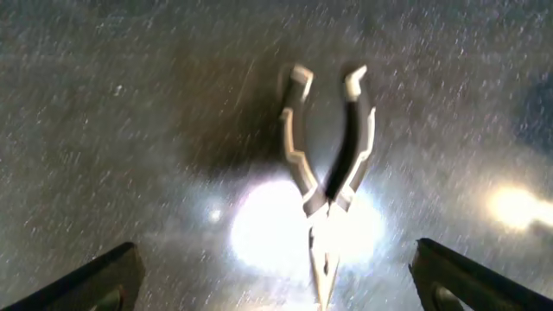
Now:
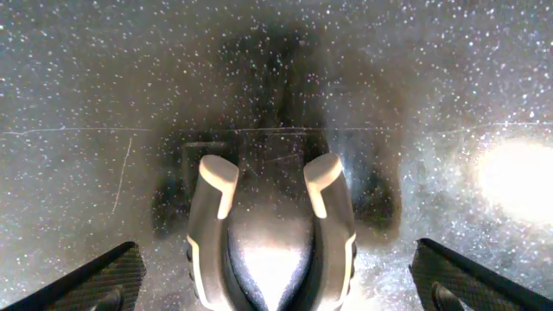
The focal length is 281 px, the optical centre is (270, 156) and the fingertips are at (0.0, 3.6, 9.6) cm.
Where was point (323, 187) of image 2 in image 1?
[360, 76]
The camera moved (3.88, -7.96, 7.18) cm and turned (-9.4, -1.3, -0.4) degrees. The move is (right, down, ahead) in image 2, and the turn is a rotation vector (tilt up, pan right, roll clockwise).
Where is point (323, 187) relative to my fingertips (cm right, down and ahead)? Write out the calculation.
Same point in image 1: (360, 76)
Lens distortion: small
With the camera's turn undone = (360, 76) rotated by (9.4, 1.3, 0.4) degrees = (374, 23)
Shift in y = 23 - 187 = -164 px
Pixels from centre = 23 - 156 = -133 px
Depth = (focal length * move down - pixels from centre * move ahead) / shift = (281 * (-7.96) - (-133) * 7.18) / (-164) = (-2236.76 - (-954.94)) / (-164) = -1281.82 / (-164) = 7.8 cm
Right of the camera = (x - centre x) * depth / focal length = (323 - 270) * 7.8 / 281 = 1.5 cm
Down from the camera = (y - centre y) * depth / focal length = (187 - 156) * 7.8 / 281 = 0.9 cm
Offset = (right, down, depth) - fingertips = (1.5, 0.9, 7.8) - (0.0, 3.6, 9.6) = (1.5, -2.7, -1.8) cm
Would the fingertips close on that exact spot? no
